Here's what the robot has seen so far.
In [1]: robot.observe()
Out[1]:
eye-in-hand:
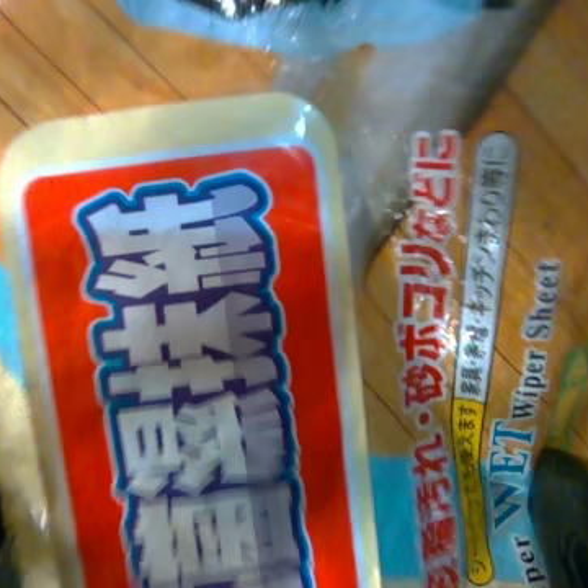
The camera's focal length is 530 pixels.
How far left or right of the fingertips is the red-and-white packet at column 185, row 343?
Left 1.3 cm
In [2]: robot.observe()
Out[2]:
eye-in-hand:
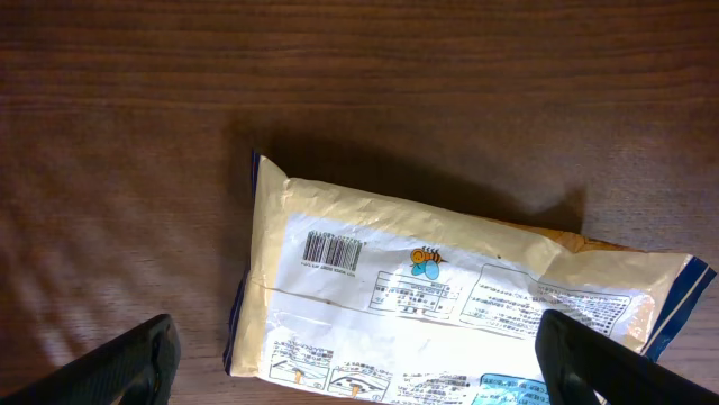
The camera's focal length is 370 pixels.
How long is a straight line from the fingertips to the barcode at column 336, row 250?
Approx. 7.3 cm
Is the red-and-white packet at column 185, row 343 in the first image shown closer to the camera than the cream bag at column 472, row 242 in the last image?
Yes
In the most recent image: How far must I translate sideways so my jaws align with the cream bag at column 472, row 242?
Right 5.2 cm
